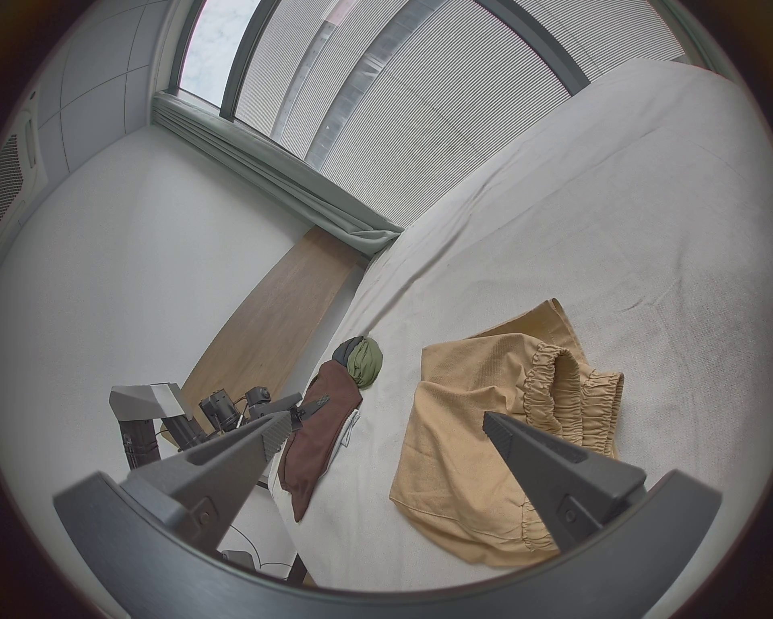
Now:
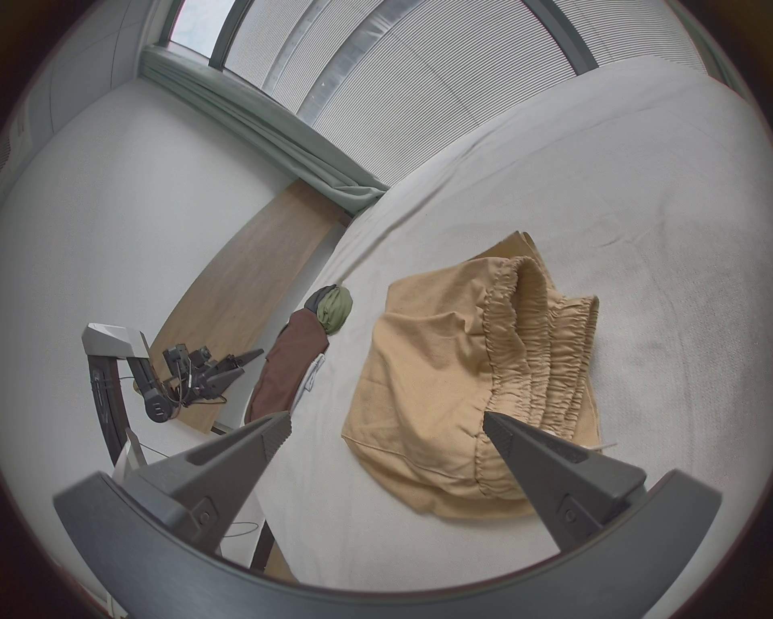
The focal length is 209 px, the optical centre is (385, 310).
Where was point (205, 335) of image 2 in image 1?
[233, 383]
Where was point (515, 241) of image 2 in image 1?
[545, 310]
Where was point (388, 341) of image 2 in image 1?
[432, 413]
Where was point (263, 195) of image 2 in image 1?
[283, 243]
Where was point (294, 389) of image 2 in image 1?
[330, 445]
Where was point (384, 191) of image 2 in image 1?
[398, 233]
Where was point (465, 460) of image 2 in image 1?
[514, 525]
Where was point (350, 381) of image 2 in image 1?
[390, 440]
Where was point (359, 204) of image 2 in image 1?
[375, 247]
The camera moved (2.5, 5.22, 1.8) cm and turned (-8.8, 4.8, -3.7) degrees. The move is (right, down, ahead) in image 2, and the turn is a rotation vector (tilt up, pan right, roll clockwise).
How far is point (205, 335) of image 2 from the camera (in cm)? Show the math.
In image 1: (233, 383)
Lens distortion: too large to triangulate
Depth ~ 71.4 cm
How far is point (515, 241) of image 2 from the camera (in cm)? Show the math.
In image 1: (545, 310)
Lens distortion: too large to triangulate
Depth ~ 19.2 cm
